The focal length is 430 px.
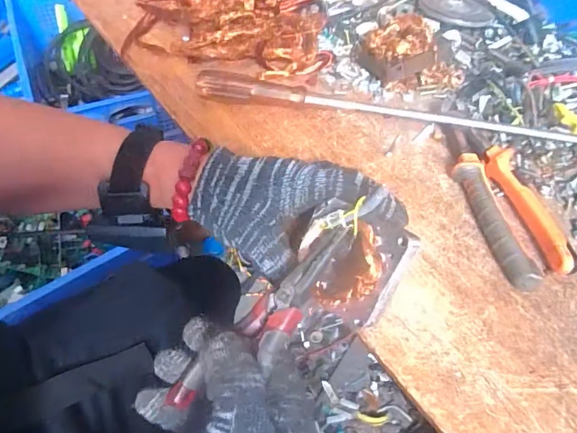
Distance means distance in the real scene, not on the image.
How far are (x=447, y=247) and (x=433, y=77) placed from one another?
20.0 cm

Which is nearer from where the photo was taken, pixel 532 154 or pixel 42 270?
pixel 532 154

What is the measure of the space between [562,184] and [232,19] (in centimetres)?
37.8

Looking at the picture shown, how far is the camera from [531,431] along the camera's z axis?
28.1 centimetres

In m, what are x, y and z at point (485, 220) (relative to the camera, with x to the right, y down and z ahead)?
(0.166, 0.003, 0.362)

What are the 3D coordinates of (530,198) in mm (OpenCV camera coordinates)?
(207, -16, 366)

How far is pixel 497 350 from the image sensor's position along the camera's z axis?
312mm

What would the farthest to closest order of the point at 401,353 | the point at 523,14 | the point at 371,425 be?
1. the point at 371,425
2. the point at 523,14
3. the point at 401,353

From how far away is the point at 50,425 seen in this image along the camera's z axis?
0.369 meters

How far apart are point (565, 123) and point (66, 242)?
2.783ft

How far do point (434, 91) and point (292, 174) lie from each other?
25.1 centimetres

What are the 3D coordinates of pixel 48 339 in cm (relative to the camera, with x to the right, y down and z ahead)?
(-24.1, 12.3, 42.8)

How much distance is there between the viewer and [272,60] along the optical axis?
18.71 inches

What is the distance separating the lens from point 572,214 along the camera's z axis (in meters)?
0.384

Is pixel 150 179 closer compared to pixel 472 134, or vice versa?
pixel 150 179

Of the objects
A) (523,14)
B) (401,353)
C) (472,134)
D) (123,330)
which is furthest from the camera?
(523,14)

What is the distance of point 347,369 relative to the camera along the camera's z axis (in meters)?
1.013

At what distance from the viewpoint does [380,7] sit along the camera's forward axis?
0.536 meters

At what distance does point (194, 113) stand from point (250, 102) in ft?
0.200

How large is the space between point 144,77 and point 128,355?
0.298 meters

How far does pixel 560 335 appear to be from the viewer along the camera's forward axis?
12.63 inches

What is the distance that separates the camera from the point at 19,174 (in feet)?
0.979
